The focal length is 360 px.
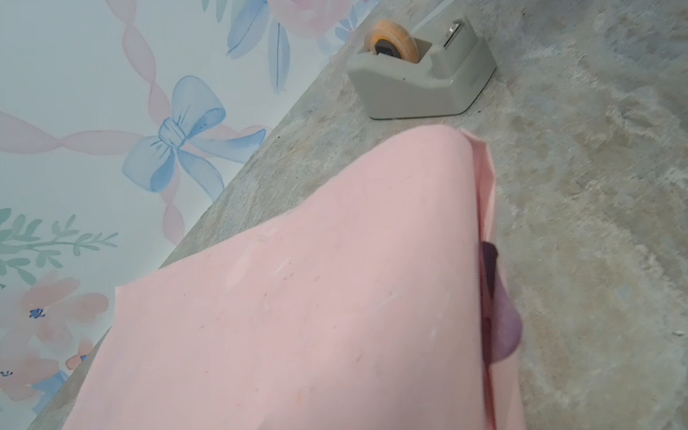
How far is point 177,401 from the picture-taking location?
0.454 ft

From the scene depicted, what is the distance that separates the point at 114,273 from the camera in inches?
18.46

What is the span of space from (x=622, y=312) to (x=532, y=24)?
238 mm

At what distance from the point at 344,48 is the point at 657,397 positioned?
51.7 cm

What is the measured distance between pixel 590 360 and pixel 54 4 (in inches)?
21.33

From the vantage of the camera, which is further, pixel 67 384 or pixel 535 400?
pixel 67 384

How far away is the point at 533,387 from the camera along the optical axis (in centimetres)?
13.3

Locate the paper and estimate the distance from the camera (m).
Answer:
(293, 339), 0.114 m

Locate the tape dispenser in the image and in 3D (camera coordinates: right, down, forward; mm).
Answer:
[421, 81], at (59, -92, 278)

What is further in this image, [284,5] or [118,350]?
[284,5]

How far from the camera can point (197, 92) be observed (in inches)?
19.52

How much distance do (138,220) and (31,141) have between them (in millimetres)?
119

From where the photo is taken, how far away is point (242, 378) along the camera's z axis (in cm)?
12.1

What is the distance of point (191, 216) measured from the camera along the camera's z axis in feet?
1.660

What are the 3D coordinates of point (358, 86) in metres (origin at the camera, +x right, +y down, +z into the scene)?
(0.014, -0.105, 0.336)

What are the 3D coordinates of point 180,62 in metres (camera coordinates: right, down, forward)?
(-0.195, -0.170, 0.482)

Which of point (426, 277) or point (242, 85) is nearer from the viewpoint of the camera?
point (426, 277)

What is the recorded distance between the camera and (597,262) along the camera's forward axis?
0.147 metres

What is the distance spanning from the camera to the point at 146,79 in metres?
0.466
